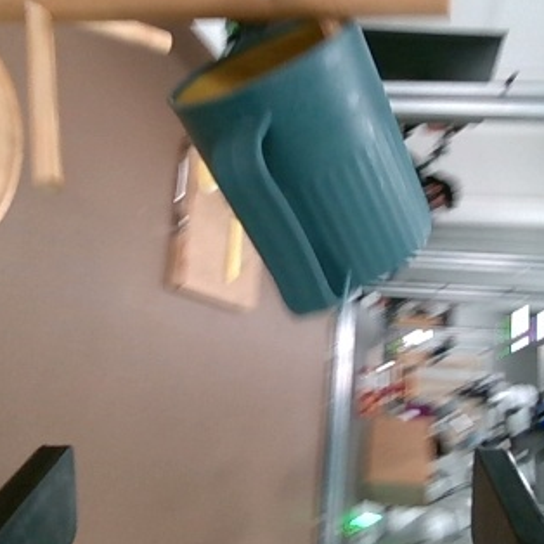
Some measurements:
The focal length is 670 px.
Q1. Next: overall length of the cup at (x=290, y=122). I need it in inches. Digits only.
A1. 3.9

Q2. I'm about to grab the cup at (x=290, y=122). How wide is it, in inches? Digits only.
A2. 2.5

